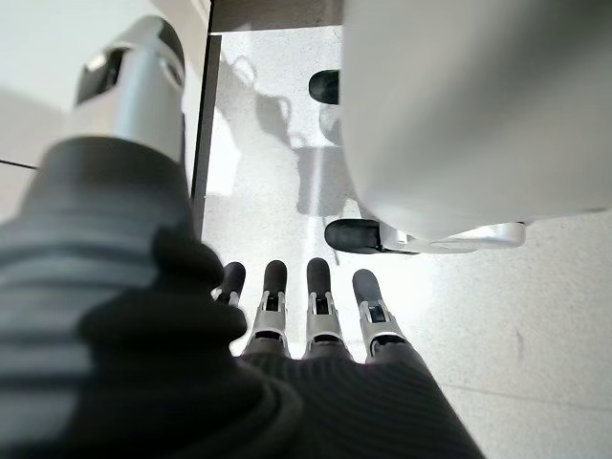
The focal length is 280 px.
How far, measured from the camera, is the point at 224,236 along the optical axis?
61.6 cm

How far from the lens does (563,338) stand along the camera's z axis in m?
0.462

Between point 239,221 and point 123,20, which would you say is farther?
point 239,221

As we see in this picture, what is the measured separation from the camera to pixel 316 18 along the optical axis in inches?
22.45

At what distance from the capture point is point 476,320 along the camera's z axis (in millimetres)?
495

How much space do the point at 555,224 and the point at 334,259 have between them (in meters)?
0.376

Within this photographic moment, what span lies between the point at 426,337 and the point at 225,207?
469 mm

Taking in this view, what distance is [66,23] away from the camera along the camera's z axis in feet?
1.003

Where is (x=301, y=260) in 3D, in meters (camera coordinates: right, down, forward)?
(0.044, 0.057, 0.585)

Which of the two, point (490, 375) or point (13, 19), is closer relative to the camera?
point (13, 19)

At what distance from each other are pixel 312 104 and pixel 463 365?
568 mm

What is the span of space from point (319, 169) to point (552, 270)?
0.437m

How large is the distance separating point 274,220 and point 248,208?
0.210ft

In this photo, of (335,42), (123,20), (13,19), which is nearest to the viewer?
(13,19)

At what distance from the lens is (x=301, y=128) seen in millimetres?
580

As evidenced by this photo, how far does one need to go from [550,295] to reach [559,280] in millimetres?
29

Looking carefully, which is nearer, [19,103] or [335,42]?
[19,103]

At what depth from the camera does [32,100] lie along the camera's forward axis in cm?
28.5

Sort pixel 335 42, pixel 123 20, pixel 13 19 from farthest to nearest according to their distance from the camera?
pixel 335 42, pixel 123 20, pixel 13 19

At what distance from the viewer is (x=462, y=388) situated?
1.633 ft

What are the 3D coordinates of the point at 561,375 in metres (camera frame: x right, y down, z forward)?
(0.475, 0.240, 0.461)

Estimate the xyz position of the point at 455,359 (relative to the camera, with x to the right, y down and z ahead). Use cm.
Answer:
(31.2, 22.5, 50.1)

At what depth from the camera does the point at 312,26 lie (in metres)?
0.573
